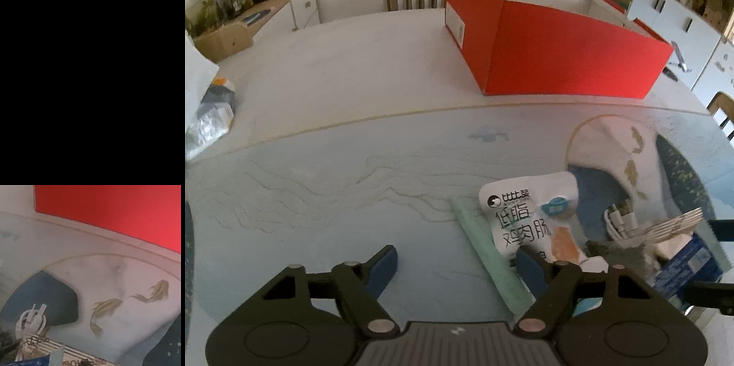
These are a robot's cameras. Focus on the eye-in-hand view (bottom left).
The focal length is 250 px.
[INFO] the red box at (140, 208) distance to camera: 30 cm.
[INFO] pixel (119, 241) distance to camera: 33 cm.
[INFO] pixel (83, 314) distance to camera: 25 cm.
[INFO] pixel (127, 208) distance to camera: 30 cm.
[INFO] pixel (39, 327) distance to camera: 22 cm.
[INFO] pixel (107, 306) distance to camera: 26 cm.
